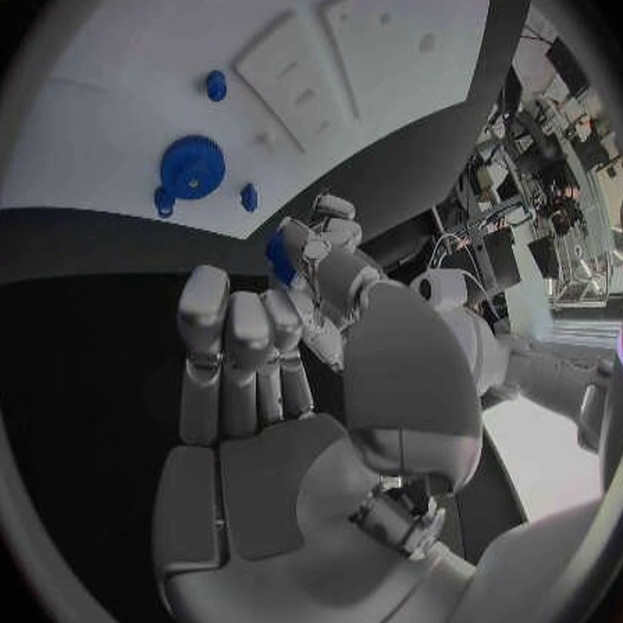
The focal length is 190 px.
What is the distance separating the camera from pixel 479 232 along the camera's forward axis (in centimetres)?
80.7

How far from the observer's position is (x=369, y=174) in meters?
0.272

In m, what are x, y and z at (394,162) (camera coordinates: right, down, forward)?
(0.137, -0.199, 0.256)

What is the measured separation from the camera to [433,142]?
220 millimetres

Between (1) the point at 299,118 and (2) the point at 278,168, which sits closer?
(1) the point at 299,118

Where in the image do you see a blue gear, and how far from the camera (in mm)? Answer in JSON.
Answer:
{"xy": [192, 163], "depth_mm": 120}

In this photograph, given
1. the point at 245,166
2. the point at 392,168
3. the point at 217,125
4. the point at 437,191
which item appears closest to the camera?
the point at 217,125

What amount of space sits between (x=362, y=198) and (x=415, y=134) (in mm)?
152

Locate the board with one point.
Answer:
(111,100)

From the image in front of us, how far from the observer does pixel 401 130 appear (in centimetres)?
18.8

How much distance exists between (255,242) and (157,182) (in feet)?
0.727

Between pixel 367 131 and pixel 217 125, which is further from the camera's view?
pixel 367 131

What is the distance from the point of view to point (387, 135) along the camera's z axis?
19.3 centimetres

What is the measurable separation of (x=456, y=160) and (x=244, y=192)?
16.81 inches

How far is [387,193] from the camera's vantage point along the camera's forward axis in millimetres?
355

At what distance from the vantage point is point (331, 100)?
0.128m

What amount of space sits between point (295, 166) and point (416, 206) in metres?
0.443

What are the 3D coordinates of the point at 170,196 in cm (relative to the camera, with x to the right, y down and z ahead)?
(-13.7, -8.8, 13.8)

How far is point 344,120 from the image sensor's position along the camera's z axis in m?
0.154
